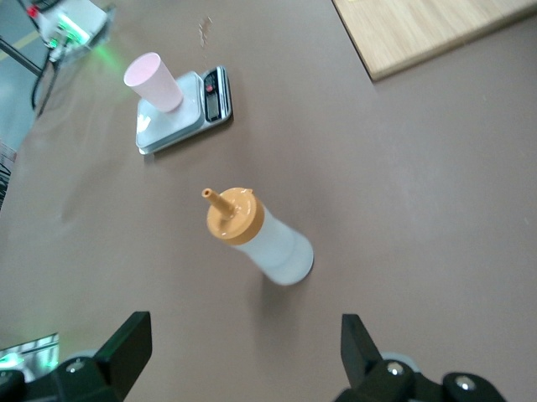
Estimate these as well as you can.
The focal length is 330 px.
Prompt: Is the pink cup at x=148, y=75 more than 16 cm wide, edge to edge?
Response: No

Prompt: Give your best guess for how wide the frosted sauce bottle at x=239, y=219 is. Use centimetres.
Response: About 4.6 cm

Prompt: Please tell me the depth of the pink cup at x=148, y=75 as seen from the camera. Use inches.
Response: About 21.5 in

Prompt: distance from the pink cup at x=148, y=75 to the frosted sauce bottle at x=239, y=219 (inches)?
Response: About 15.2 in

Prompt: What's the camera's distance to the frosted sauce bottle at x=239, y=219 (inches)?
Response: About 11.5 in

